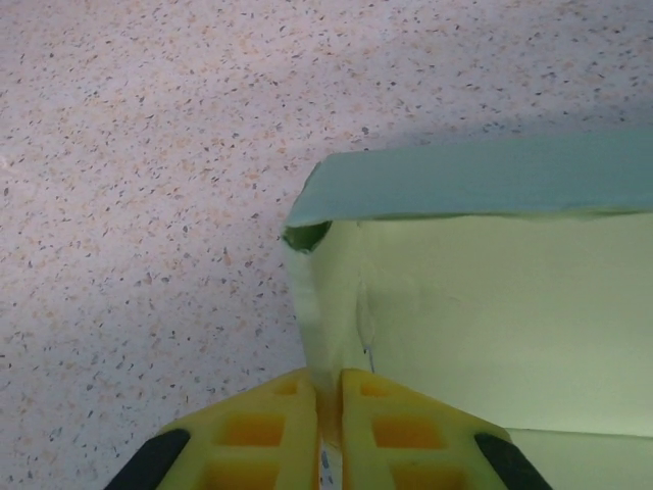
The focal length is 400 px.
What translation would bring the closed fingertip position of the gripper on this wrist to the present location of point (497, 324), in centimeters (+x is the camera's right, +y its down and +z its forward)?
(5.2, -0.9, 3.0)

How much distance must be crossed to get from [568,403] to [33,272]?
0.808ft

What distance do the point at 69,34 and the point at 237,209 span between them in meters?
0.206

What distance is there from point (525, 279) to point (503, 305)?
11mm

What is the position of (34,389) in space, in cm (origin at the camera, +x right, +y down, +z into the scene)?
(-13.4, 6.6, 18.0)

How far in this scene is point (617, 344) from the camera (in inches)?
4.67

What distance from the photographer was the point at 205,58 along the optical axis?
0.234m

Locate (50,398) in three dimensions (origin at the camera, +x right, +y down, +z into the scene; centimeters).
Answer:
(-12.4, 6.9, 17.6)

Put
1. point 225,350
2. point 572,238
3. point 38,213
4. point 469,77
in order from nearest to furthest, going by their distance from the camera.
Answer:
point 572,238, point 225,350, point 469,77, point 38,213

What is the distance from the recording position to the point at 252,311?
0.557 feet

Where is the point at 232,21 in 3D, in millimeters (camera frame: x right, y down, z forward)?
(-58, -136, 240)

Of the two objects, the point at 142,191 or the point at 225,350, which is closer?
the point at 225,350

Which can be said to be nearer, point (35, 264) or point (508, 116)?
point (508, 116)

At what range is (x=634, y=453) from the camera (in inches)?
4.78

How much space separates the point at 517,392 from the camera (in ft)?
0.418

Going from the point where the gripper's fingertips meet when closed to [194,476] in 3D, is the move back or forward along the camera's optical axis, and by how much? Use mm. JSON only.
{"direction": "back", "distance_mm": 38}

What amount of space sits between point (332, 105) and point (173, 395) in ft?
0.501

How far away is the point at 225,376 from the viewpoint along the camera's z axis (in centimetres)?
16.2

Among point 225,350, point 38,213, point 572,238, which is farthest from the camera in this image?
point 38,213

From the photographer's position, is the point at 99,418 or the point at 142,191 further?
the point at 142,191

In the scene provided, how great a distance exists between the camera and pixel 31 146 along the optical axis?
0.790ft

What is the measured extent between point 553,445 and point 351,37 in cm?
20.6

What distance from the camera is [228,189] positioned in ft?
0.642

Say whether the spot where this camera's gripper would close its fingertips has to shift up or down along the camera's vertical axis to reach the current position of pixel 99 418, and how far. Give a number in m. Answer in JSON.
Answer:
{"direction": "down", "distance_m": 0.040}

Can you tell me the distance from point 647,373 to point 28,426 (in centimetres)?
23.9

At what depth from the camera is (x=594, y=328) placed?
0.390 feet

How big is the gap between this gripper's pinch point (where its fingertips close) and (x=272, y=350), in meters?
0.073
